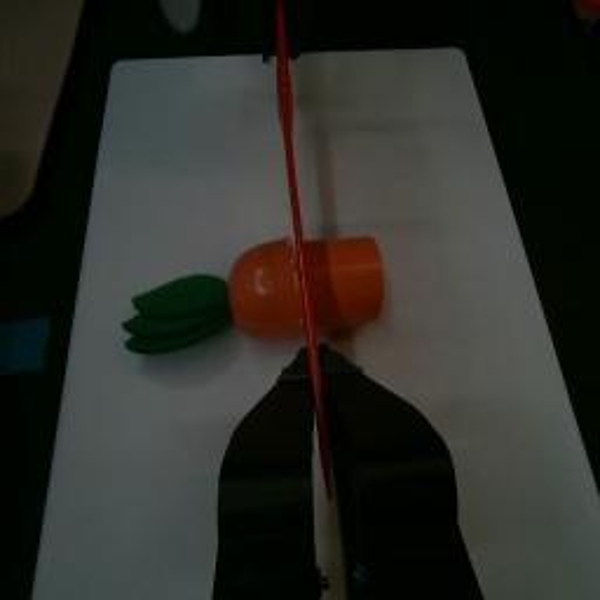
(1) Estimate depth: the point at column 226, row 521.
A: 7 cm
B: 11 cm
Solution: A
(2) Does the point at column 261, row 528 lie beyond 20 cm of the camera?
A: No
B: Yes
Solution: A
